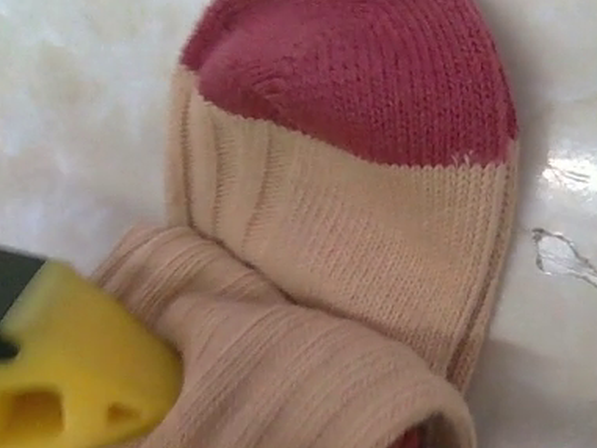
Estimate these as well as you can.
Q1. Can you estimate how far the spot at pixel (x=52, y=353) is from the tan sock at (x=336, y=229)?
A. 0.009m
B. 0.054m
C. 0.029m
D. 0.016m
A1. B. 0.054m

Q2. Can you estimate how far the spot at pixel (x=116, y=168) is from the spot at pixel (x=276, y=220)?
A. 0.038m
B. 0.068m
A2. B. 0.068m

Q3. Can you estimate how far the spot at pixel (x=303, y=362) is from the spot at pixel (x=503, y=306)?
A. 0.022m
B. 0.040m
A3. B. 0.040m

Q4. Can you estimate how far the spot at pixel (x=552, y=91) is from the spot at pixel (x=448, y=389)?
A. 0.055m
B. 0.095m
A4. A. 0.055m

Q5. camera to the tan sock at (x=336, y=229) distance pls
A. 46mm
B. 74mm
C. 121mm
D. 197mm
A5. C. 121mm

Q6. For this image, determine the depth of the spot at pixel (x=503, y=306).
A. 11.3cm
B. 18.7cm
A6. A. 11.3cm

